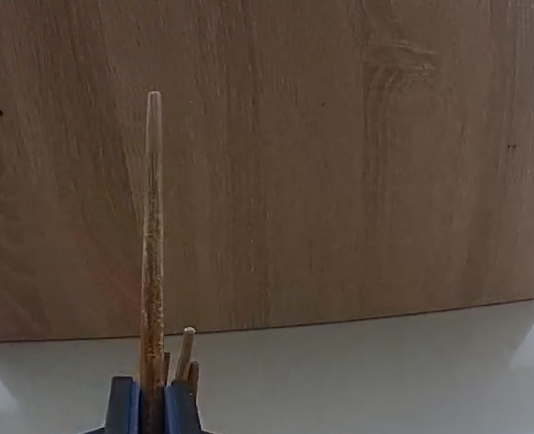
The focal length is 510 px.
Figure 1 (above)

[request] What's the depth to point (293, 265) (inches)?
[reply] It's roughly 15.9 in from the lens.
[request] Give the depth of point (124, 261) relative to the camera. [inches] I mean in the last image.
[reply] Its depth is about 15.1 in.
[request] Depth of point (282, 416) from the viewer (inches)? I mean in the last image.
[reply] Around 14.0 in.
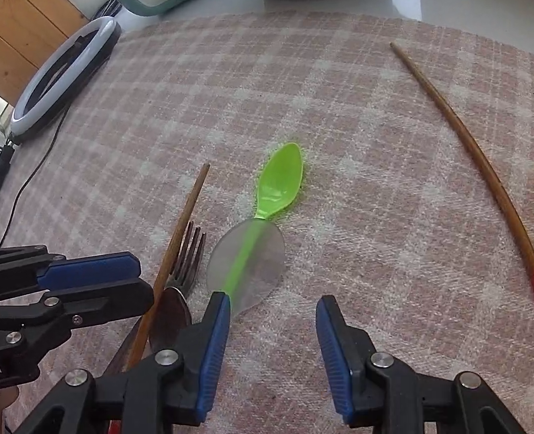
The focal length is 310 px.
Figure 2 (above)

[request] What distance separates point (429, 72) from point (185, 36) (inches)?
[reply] approx 9.9 in
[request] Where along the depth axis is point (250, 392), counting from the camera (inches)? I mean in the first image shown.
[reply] I'd say 14.7 in.
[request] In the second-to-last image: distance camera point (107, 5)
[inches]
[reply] About 11.7 in.
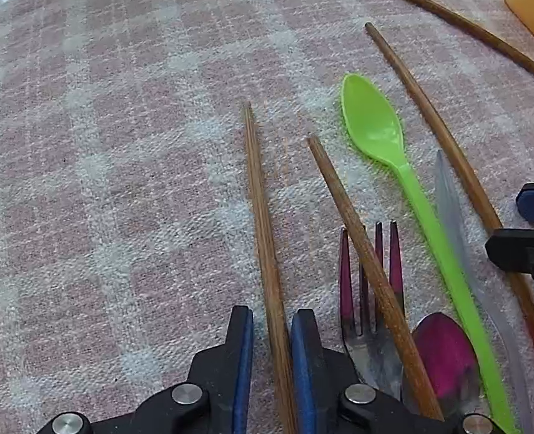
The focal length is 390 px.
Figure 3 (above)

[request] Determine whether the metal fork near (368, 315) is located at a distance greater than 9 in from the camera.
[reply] No.
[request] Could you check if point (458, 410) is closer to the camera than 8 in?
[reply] Yes.
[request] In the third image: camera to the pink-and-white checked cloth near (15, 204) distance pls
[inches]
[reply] The camera is 5.3 in from the pink-and-white checked cloth near (15, 204).
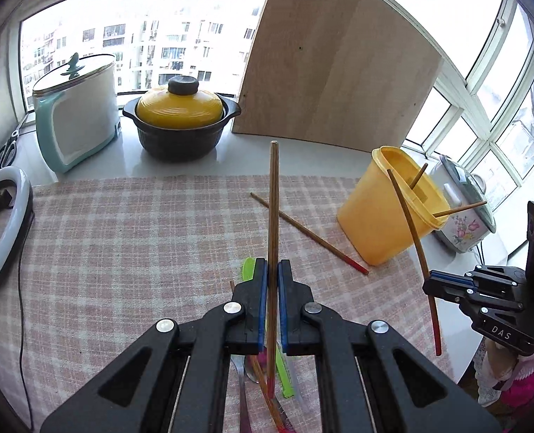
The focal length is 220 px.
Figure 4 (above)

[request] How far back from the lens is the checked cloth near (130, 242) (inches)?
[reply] 8.9 in, roughly.
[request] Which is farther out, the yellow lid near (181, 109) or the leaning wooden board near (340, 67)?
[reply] The leaning wooden board lies farther out.
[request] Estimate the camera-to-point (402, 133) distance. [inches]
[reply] About 21.9 in.
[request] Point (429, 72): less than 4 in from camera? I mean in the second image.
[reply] No.
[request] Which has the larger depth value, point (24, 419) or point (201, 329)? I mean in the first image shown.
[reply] point (201, 329)
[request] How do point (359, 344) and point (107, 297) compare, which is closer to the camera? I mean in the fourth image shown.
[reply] point (359, 344)
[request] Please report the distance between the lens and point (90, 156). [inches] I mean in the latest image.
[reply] About 10.9 in.
